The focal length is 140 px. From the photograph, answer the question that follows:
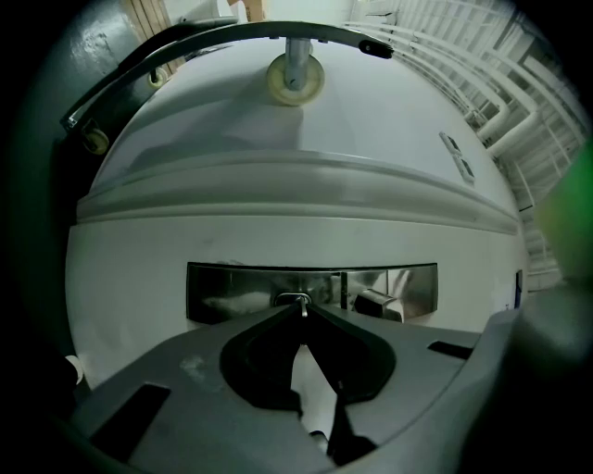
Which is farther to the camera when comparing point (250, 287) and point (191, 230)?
point (191, 230)

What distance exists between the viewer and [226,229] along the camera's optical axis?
15.3cm

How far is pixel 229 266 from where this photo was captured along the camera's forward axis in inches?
5.33

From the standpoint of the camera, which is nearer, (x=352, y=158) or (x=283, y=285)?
(x=283, y=285)

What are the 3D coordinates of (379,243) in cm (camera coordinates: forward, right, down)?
(15.5, 9.6, 0.8)

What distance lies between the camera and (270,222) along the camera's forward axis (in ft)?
0.51

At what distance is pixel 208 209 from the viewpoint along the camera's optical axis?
0.17 metres

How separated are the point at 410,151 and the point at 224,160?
0.37m

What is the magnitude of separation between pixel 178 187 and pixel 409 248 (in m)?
0.35

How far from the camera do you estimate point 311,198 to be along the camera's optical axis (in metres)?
0.18

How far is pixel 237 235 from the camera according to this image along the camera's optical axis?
0.15 metres

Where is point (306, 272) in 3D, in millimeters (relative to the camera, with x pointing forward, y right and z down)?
(133, 6, 35)

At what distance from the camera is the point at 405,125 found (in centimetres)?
26.1

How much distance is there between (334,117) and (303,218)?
262mm

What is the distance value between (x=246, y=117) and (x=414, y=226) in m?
0.37

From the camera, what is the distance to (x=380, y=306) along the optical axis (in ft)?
0.30

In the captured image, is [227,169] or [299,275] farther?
[227,169]
